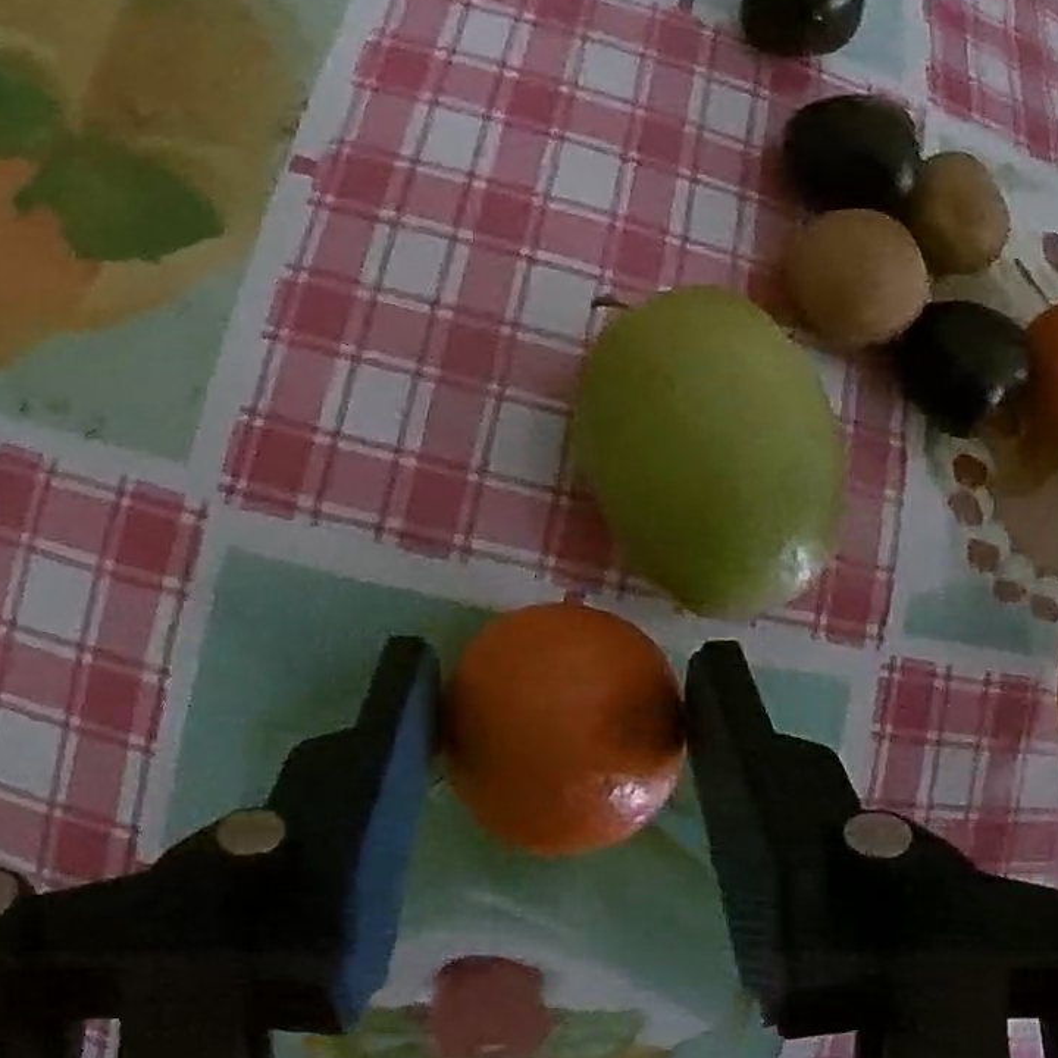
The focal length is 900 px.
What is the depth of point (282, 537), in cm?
14.0
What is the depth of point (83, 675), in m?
0.127
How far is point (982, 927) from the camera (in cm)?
6.0
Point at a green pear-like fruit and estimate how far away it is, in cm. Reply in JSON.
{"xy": [703, 428], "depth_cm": 12.6}
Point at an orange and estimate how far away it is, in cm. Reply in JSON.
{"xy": [565, 707], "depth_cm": 11.3}
